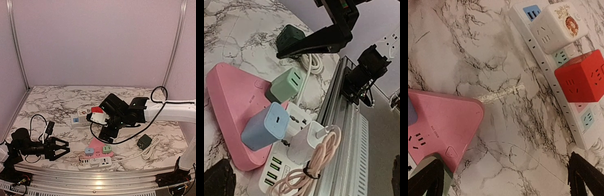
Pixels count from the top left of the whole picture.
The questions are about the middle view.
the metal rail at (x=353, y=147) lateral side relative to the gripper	right
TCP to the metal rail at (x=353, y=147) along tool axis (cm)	21.4
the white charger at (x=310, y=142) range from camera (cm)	20.4
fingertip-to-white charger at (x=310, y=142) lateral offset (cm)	0.2 to the left
